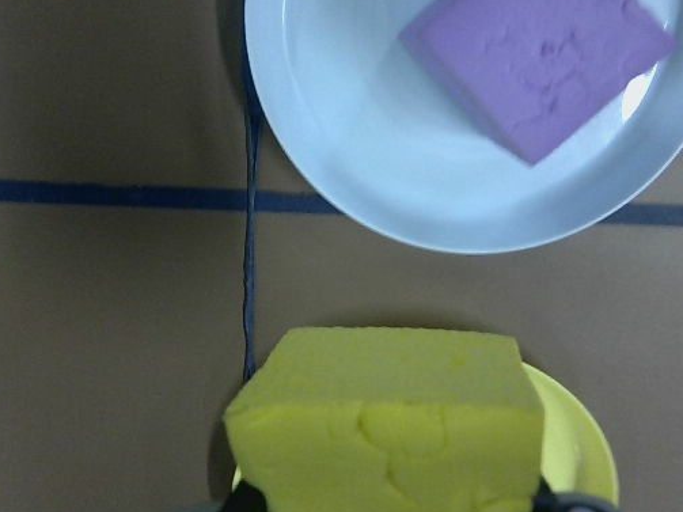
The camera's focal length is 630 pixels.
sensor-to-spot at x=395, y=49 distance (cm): 26.5
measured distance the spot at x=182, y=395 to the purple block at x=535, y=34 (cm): 23.9
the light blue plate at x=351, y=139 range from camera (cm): 27.6
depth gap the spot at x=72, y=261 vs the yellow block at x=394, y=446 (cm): 18.2
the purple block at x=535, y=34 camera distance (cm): 21.0
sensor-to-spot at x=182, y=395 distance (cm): 32.7
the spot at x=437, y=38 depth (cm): 21.1
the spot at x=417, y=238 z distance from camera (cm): 28.2
